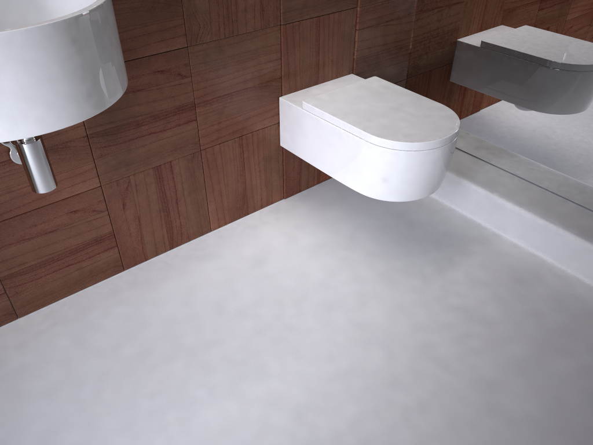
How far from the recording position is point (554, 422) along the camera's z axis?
1.20 meters

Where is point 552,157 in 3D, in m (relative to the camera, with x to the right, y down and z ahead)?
(0.84, -0.21, 1.68)

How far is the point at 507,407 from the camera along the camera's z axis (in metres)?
1.23

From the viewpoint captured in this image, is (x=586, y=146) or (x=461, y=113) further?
(x=461, y=113)

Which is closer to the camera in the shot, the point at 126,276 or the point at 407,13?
the point at 126,276

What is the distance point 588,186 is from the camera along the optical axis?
5.33ft

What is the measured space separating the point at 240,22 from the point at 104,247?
0.76 m

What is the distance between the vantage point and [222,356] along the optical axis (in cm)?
135

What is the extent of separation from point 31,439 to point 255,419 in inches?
20.0

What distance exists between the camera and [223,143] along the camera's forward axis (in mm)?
1620

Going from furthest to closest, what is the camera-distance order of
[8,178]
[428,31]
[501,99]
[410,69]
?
[410,69]
[428,31]
[501,99]
[8,178]

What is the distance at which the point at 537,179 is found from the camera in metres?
1.75

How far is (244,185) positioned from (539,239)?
982 mm

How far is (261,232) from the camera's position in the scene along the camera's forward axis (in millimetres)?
1770

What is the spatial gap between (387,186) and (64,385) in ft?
3.27

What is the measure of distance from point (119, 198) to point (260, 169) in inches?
19.8

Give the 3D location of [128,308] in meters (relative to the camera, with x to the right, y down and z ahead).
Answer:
(-0.49, 0.25, 1.49)

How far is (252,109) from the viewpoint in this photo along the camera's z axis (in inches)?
64.0

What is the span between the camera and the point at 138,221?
155cm

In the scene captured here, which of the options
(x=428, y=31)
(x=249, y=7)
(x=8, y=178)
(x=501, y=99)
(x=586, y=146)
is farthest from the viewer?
(x=428, y=31)

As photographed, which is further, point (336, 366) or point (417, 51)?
point (417, 51)

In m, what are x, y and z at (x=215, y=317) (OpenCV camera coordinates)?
(-0.23, 0.27, 1.46)

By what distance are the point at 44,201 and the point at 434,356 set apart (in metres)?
1.10
